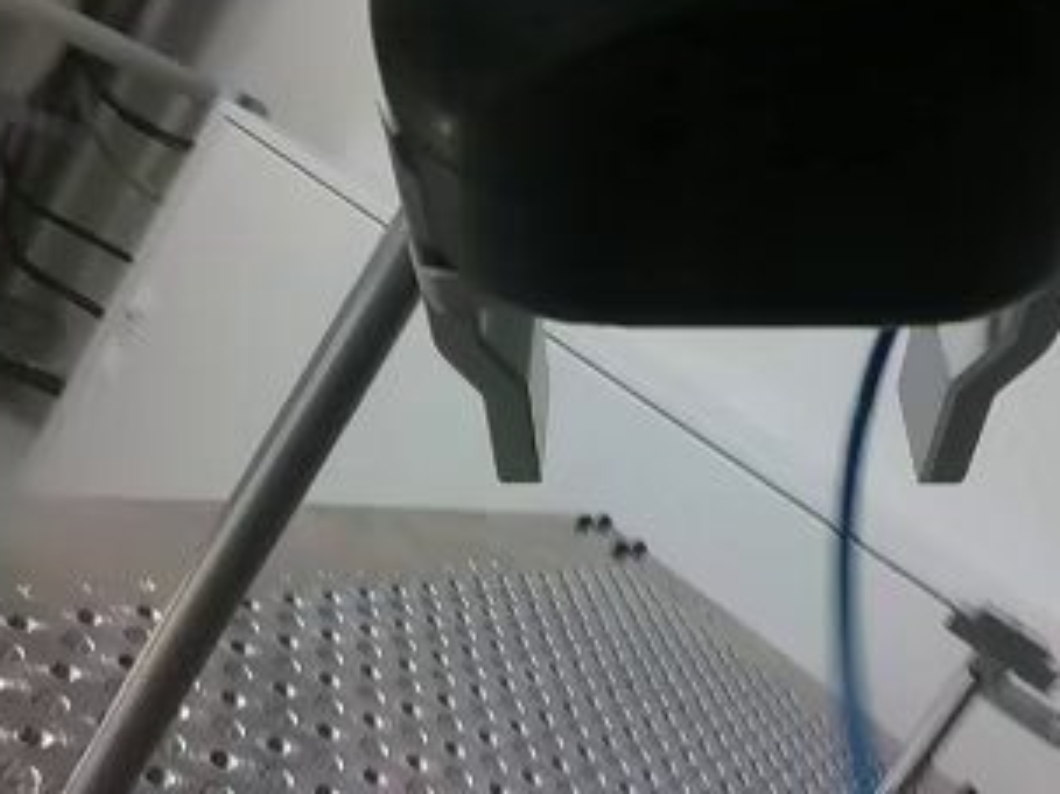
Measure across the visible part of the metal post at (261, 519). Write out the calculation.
Actual size ≈ 1.2 cm
Edge pixels: (228, 500), (283, 532)
Size in the image = √((283 - 228)² + (532 - 500)²) = 64 px
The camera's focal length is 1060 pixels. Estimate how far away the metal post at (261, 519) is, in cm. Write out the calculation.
Depth = focal length · actual size / size in the image = 1060 · 1.2 / 64 = 19.9 cm
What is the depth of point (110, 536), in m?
0.337
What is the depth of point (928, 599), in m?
1.053
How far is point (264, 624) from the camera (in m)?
0.340
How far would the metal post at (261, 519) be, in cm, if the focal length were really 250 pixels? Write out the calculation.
Depth = focal length · actual size / size in the image = 250 · 1.2 / 64 = 4.7 cm
